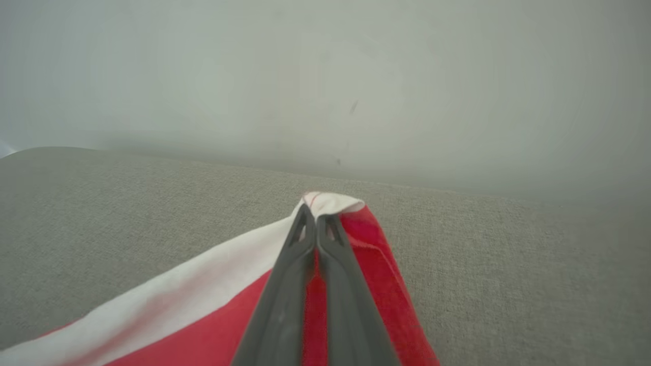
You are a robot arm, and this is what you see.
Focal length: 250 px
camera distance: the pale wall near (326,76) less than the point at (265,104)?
Yes
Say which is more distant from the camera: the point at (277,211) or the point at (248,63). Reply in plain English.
The point at (248,63), by depth.
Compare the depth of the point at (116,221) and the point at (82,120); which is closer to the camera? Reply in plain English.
Pretty sure it's the point at (116,221).
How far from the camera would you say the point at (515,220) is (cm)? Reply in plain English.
I'd say 15.3 centimeters.
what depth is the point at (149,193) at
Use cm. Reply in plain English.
It's roughly 22.7 centimeters from the lens.
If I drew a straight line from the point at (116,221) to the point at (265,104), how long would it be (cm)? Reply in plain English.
My estimate is 21.6 centimeters.
